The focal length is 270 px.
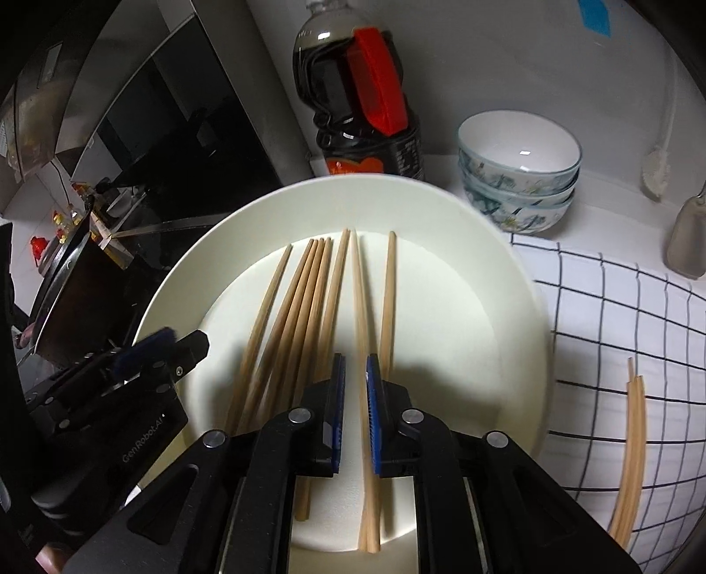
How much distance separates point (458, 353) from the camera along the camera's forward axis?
0.546ft

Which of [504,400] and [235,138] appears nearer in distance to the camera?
[504,400]

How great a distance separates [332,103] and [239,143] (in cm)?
14.3

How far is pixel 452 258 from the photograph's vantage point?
0.631 ft

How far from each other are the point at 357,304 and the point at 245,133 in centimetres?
23.3

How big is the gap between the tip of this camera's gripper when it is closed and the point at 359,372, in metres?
0.048

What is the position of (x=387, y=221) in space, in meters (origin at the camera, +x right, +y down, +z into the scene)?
(0.027, -0.067, 0.221)

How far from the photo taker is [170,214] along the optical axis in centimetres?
44.2

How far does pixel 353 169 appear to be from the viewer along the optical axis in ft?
0.717

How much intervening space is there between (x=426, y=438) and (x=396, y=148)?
0.218m

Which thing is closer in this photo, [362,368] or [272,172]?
[362,368]

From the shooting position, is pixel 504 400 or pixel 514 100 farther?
pixel 514 100

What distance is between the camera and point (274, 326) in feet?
0.678

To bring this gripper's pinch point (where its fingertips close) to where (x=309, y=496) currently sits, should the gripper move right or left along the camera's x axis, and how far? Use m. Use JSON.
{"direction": "left", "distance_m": 0.030}

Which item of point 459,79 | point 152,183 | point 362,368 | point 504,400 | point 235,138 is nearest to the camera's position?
point 504,400

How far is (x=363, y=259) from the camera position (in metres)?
0.226

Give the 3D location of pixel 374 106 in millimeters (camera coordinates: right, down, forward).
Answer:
(16, -155, 176)

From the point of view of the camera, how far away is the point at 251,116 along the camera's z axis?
0.231 m

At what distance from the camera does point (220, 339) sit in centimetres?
22.2

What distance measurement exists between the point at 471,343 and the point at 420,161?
17.5 centimetres

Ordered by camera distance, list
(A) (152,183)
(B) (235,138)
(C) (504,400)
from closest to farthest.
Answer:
(C) (504,400), (B) (235,138), (A) (152,183)

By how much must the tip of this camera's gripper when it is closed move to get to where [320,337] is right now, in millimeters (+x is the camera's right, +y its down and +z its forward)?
(-26, -11, 65)

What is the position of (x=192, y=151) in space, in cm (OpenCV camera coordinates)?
(-22.4, -20.7, 28.4)

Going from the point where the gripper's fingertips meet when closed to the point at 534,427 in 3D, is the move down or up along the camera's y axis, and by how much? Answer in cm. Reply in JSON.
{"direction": "down", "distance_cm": 1.8}

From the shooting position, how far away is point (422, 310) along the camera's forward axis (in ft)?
0.623

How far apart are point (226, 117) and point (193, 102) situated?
5.5cm

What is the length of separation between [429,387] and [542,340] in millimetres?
79
